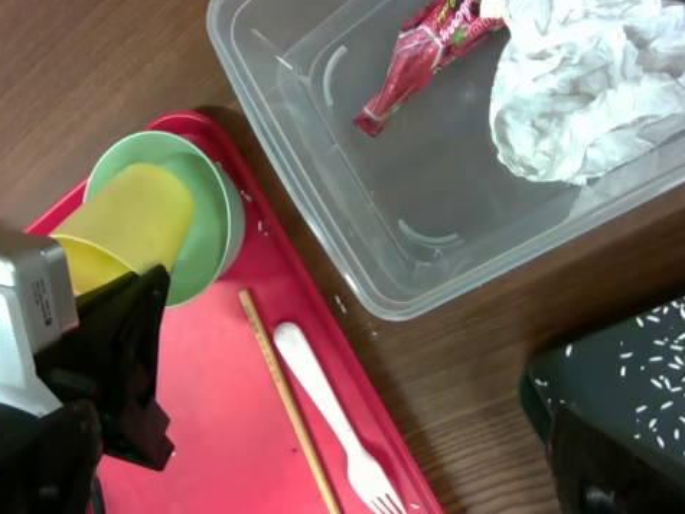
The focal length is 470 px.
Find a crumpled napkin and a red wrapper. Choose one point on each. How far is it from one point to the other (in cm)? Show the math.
Crumpled napkin: at (602, 74), depth ~ 25.0 cm
Red wrapper: at (421, 59), depth ~ 28.0 cm
Difference in the image plane ~ 9.3 cm
Depth difference = 28.0 - 25.0 = 3.0 cm
Total distance = sqrt(difference in the image plane**2 + depth difference**2) = sqrt(9.3**2 + 3.0**2) = 9.8 cm
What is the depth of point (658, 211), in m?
0.27
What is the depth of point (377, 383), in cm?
32.8
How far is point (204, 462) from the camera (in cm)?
37.6
